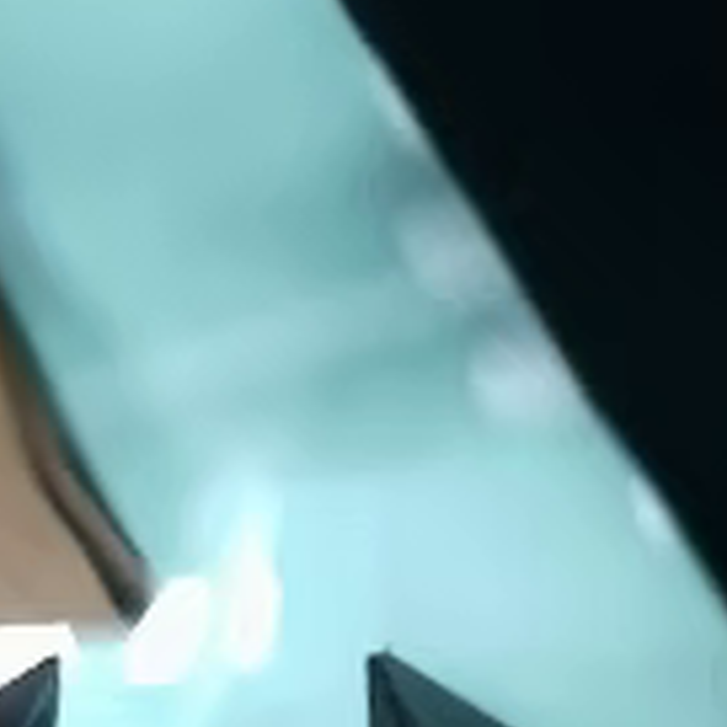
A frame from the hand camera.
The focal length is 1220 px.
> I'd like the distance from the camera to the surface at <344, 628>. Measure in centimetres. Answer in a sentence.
That's 22.5 cm.
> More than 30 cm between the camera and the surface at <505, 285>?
no
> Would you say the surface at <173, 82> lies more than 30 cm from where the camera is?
no
